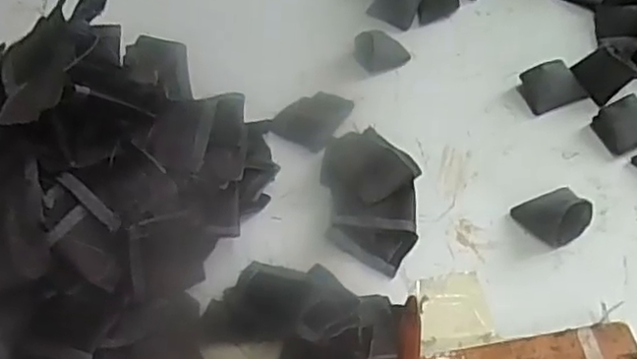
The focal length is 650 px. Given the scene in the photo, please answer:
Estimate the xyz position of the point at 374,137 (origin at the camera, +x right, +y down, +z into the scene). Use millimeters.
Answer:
(40, -30, 462)

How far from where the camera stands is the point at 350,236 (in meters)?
0.43

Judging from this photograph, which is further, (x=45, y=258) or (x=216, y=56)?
(x=216, y=56)

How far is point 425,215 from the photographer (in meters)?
0.44

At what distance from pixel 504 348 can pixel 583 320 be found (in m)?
0.06

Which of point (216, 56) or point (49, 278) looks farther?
point (216, 56)

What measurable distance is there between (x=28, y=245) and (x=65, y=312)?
42mm

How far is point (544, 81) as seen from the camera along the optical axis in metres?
0.50

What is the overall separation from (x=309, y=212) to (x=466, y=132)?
0.14 m

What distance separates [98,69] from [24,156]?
0.233ft

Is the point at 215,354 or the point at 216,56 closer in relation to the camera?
the point at 215,354

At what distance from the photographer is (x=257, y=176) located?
441mm

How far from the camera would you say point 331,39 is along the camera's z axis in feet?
1.86

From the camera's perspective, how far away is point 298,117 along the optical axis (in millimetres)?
508

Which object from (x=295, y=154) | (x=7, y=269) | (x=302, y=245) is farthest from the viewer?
(x=295, y=154)

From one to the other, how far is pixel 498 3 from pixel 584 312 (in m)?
0.31

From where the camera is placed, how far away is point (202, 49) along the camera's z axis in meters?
0.57

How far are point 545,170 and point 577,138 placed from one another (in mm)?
42

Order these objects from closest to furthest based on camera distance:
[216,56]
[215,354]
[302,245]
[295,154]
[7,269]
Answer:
[7,269] < [215,354] < [302,245] < [295,154] < [216,56]

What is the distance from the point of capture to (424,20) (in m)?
0.58

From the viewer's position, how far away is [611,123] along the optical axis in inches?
18.46

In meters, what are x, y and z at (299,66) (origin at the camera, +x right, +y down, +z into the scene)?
(-0.016, -0.096, 0.549)

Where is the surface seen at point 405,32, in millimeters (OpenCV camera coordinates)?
(76, -128, 567)
